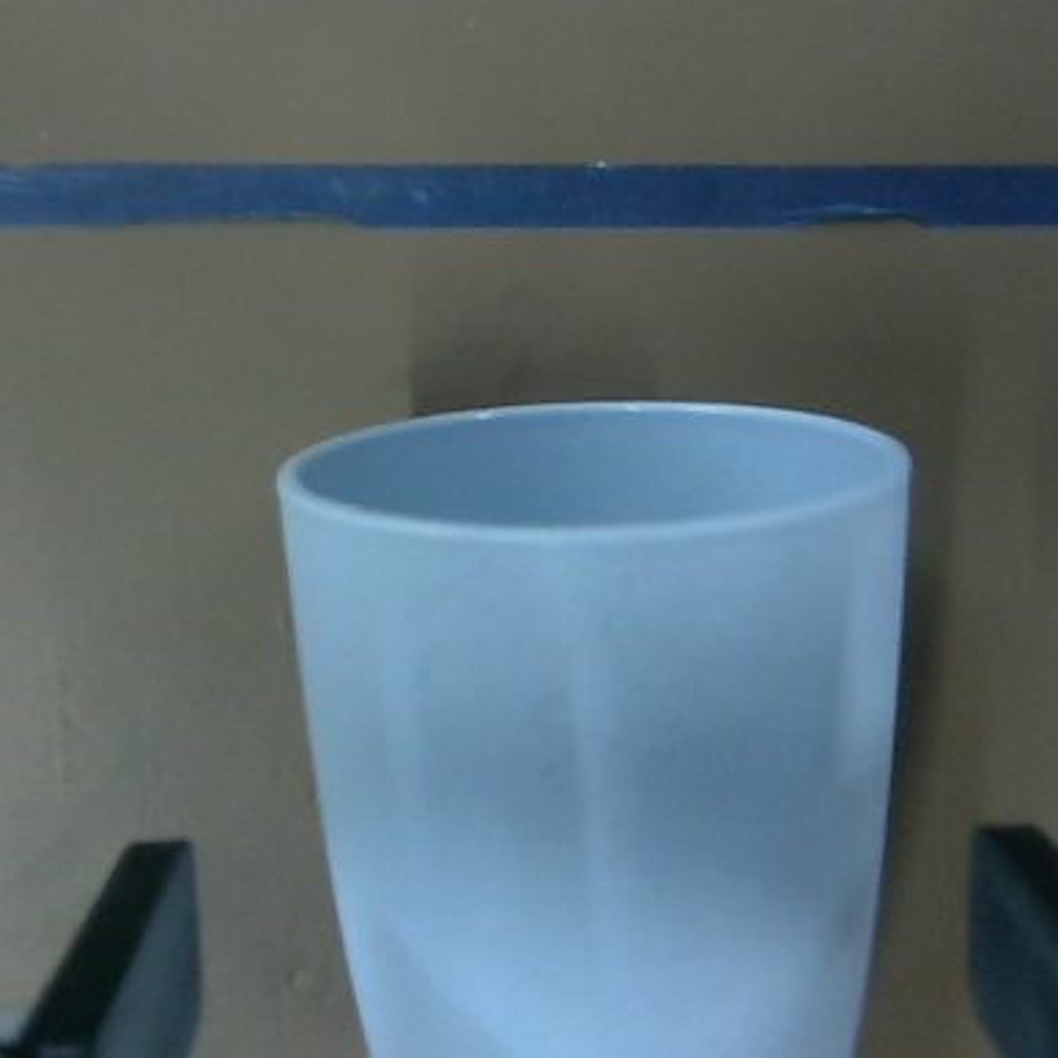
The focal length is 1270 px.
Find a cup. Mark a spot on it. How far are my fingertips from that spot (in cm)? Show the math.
Where the fingertips would meet: pixel (574, 862), depth ≈ 16.0 cm
Cup: pixel (598, 631), depth ≈ 13.5 cm
Forward = object depth - fingertip depth = 13.5 - 16.0 = -2.5 cm
Right of the fingertips ≈ 0.1 cm
Down from the fingertips ≈ -3.4 cm
Total distance = √(forward² + right² + down²) = √((-2.5)² + 0.1² + (-3.4)²) = 4.2 cm
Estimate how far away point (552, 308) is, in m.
0.201
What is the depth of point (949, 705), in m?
0.208
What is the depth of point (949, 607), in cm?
20.8
